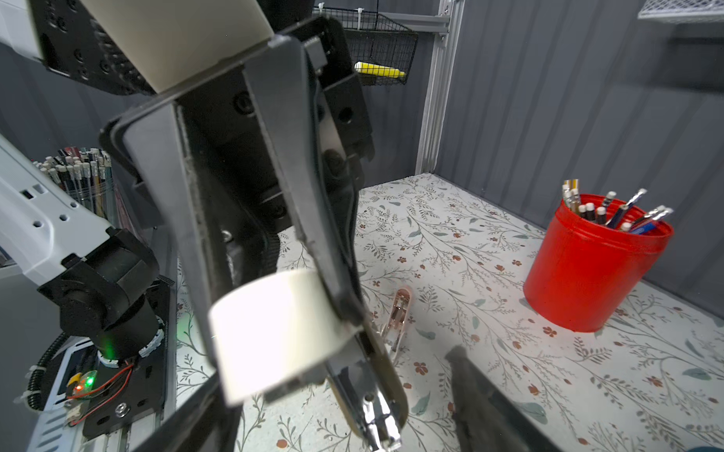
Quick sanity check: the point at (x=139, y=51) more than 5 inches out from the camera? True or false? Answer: False
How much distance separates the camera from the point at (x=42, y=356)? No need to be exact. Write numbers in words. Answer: Twelve inches
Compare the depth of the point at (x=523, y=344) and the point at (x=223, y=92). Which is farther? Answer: The point at (x=523, y=344)
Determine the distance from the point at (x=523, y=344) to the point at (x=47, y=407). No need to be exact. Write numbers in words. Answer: Twenty-three inches
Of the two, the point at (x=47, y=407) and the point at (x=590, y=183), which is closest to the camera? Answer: The point at (x=47, y=407)
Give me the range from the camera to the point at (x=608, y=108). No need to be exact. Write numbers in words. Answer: Twenty inches
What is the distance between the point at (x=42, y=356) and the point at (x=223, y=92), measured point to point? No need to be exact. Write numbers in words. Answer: Nineteen inches
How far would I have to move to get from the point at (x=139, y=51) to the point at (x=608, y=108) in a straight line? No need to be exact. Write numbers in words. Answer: Twenty-seven inches
